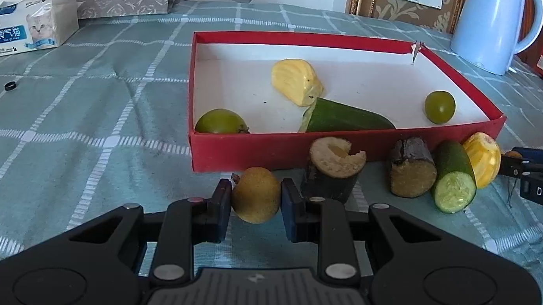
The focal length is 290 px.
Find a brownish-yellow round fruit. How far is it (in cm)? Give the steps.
Position in the image: (256, 194)
Edge pixels: (256, 166), (257, 224)
Size in the image = sqrt((257 - 256)**2 + (224 - 166)**2) = 58 px
Real size ~ 2.9 cm
Depth = focal length * real size / size in the image = 290 * 2.9 / 58 = 14.5 cm
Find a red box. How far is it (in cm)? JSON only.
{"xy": [259, 157], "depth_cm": 18.8}
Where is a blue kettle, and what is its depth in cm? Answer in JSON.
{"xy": [498, 16], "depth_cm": 42.4}
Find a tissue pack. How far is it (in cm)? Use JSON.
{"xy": [28, 20], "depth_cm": 31.5}
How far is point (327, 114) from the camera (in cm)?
20.7
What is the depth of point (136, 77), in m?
0.295
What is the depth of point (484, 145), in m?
0.184
